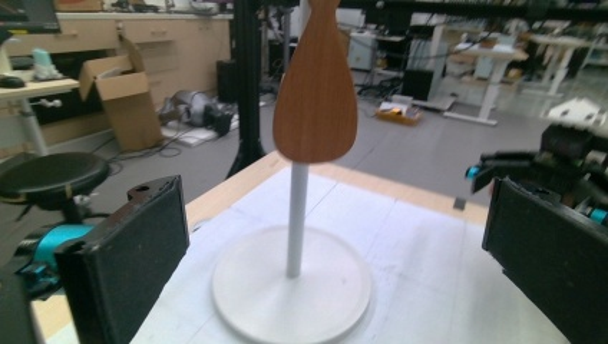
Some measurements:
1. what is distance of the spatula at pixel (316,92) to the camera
0.26 m
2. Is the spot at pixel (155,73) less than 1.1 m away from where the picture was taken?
no
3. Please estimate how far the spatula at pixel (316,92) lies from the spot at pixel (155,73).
2.91 m
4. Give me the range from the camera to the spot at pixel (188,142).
2.33 m
